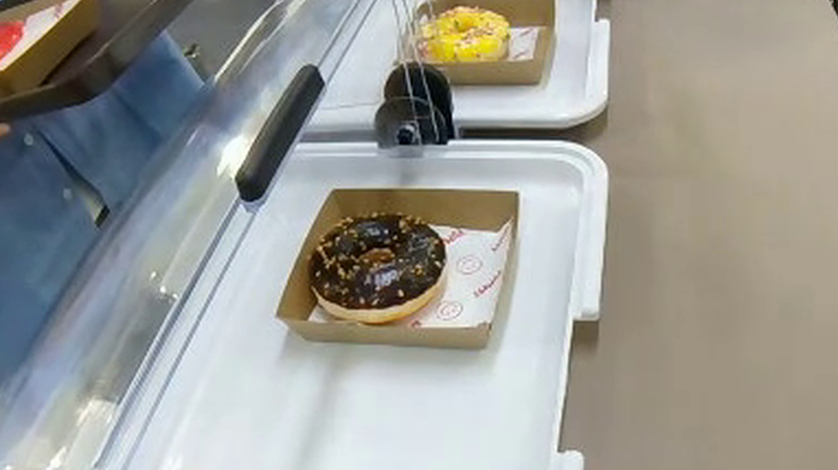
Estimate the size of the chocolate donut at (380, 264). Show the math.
True size ≈ 9.0 cm
Edge pixels: (310, 269), (444, 269)
Size in the image = 444 - 310 = 134 px
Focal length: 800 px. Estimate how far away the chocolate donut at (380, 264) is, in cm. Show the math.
Depth = focal length × true size / size in the image = 800 × 9.0 / 134 = 53.7 cm
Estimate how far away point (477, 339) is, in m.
0.484
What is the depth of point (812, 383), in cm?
44.8
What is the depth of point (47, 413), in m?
0.292
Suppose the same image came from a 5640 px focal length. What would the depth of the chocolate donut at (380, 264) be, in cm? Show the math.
Depth = focal length × true size / size in the image = 5640 × 9.0 / 134 = 378.8 cm
